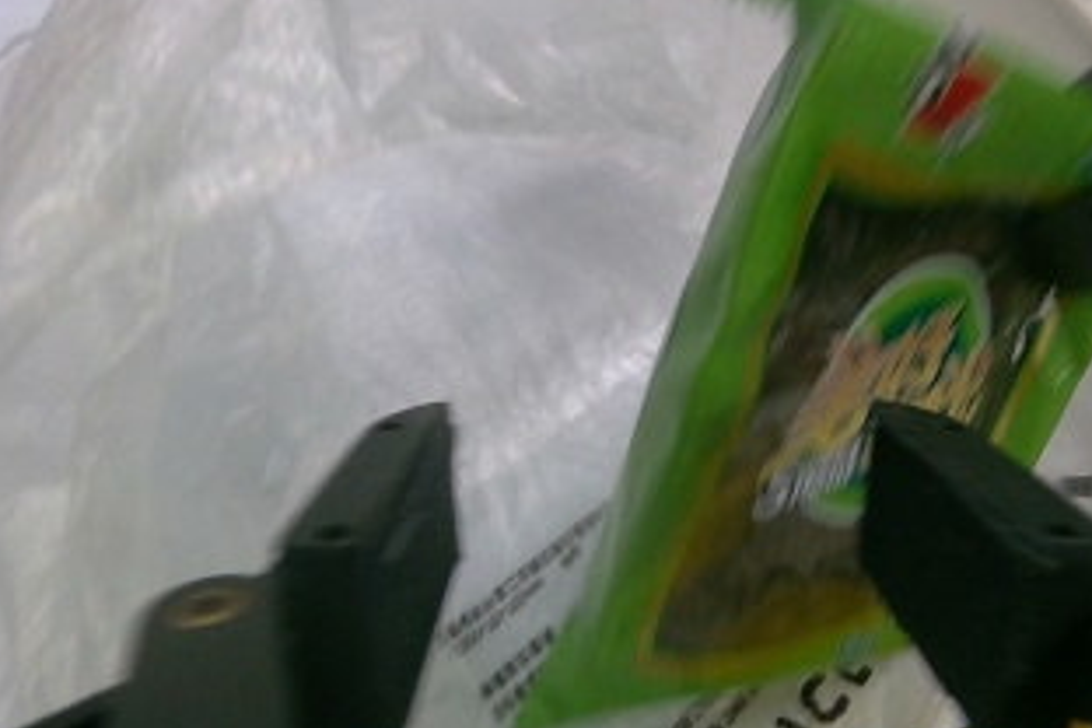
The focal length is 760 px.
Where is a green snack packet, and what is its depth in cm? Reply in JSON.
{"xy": [862, 295], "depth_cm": 12.5}
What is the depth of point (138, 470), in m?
0.17
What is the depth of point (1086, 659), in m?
0.07
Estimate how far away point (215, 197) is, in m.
0.20
